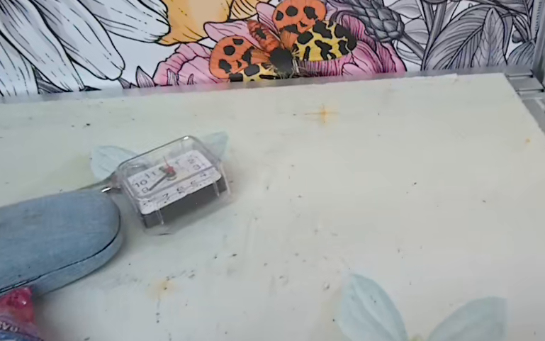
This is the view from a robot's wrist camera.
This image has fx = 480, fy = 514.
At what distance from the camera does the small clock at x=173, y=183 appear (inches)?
14
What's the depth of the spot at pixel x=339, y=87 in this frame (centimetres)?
48
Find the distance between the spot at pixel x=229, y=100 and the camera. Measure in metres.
0.48
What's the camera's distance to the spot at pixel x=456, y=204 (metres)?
0.35
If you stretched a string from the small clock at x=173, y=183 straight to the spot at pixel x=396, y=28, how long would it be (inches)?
11
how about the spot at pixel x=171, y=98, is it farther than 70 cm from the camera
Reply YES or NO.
NO
